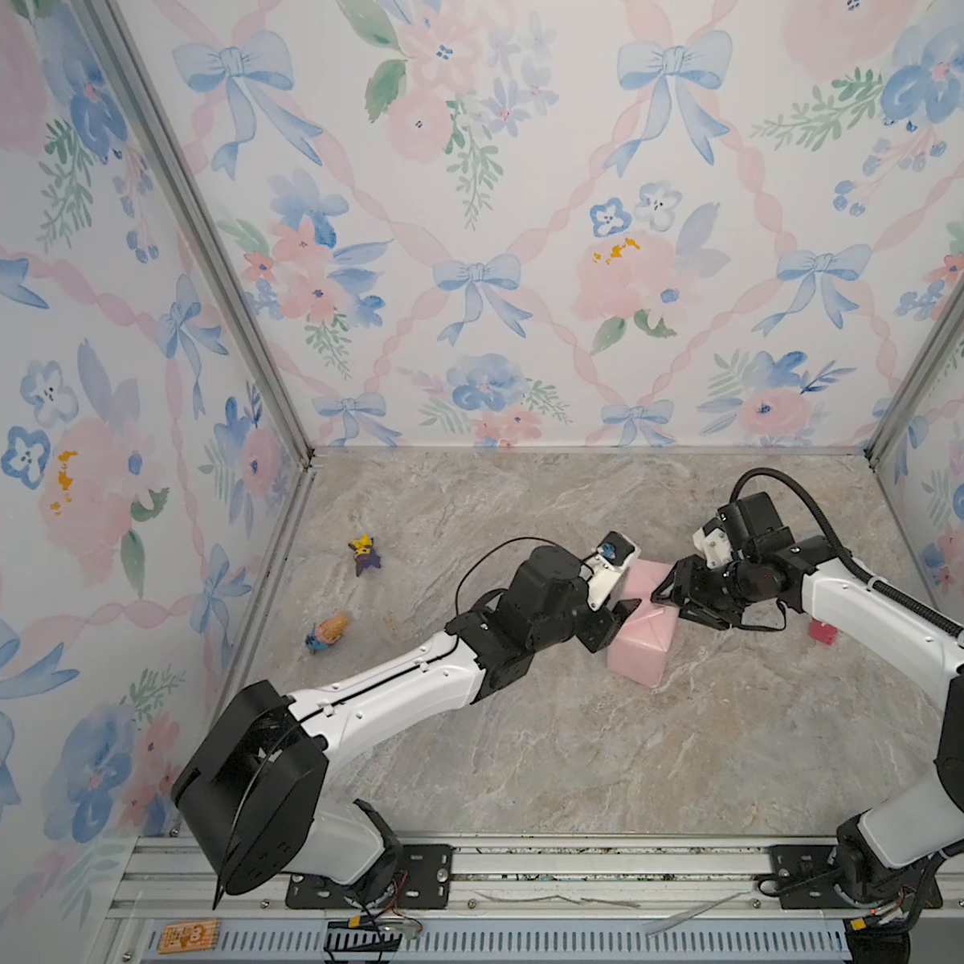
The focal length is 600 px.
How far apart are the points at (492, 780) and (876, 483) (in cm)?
96.8
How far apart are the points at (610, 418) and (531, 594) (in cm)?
68.9
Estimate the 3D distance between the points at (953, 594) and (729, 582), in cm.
56.8
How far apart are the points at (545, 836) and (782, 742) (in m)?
0.363
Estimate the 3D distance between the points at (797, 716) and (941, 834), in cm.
34.6
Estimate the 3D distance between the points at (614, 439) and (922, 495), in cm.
60.1
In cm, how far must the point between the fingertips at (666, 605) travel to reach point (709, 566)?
10.4
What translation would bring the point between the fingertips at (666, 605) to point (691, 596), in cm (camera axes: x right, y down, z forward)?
1.2, -2.8, -10.7
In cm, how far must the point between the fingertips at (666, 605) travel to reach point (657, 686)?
13.7
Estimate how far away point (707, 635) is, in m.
0.980
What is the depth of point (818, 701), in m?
0.912
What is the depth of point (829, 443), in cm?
129.1
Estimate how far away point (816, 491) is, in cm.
119.6
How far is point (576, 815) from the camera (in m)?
0.805
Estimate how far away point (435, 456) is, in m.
1.241
